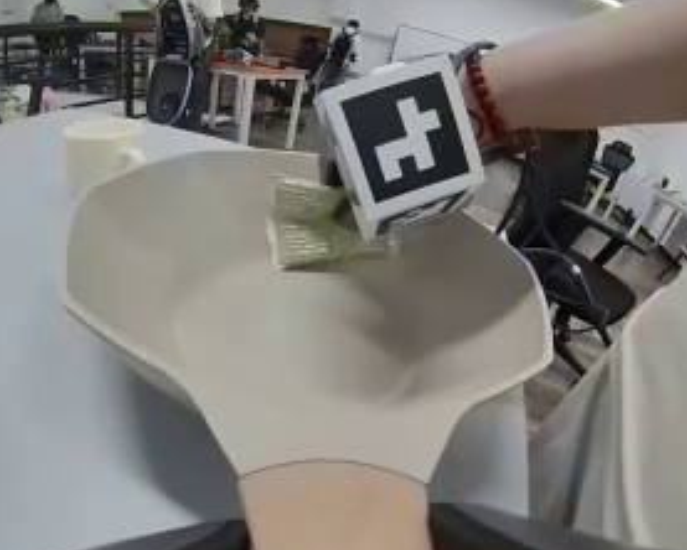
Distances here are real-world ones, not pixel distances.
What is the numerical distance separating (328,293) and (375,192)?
6.39 inches

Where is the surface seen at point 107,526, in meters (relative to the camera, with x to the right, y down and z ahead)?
(-0.116, 0.120, 0.137)

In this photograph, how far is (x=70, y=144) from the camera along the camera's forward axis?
312 mm

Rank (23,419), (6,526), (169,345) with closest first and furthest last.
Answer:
(6,526) → (23,419) → (169,345)

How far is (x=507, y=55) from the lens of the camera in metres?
0.204

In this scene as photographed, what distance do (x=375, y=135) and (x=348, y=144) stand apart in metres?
0.013

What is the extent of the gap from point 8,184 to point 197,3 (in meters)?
2.219

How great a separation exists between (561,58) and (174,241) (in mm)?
290

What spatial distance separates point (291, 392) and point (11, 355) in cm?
20.1

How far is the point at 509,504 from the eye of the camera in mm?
192

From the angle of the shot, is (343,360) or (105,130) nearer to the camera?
(343,360)

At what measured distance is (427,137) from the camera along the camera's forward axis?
0.572 ft

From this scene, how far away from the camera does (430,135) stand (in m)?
0.174

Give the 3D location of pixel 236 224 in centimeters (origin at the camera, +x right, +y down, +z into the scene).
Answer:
(-9.5, -4.7, 32.8)

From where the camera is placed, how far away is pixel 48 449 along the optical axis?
0.523 feet

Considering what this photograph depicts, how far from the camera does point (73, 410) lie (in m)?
0.184

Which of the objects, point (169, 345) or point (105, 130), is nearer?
point (169, 345)

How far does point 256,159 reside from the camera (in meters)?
0.326

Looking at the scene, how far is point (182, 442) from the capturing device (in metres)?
0.188

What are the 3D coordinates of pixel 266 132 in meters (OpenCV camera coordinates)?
(-0.779, -1.486, 3.763)

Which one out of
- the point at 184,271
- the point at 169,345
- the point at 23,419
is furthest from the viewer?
the point at 184,271

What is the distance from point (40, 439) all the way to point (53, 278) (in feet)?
0.537
